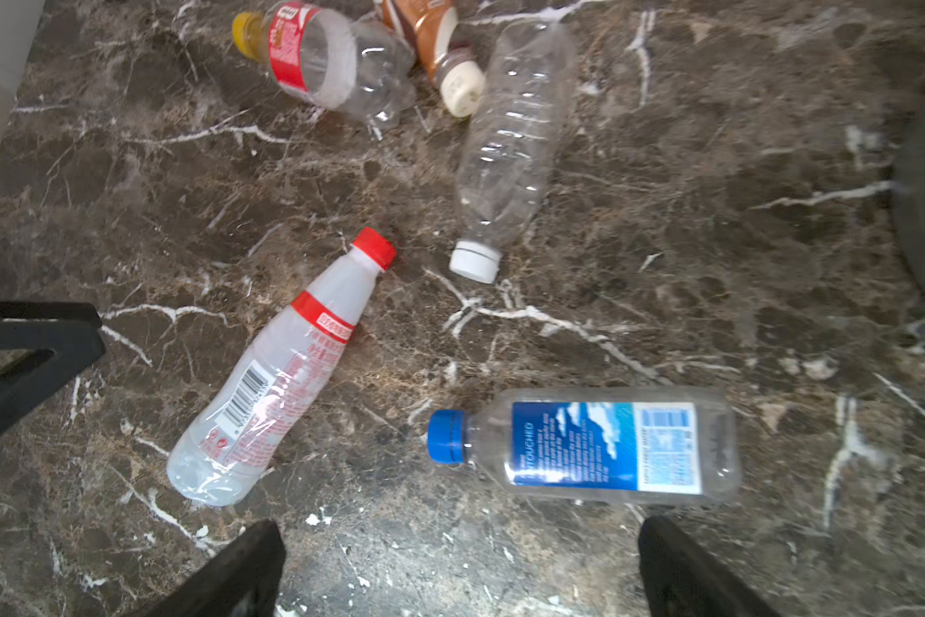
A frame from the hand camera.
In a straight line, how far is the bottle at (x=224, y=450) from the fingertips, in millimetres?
roughly 211 mm
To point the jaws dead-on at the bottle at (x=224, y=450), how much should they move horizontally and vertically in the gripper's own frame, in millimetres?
left: 150 mm; down: 87 mm
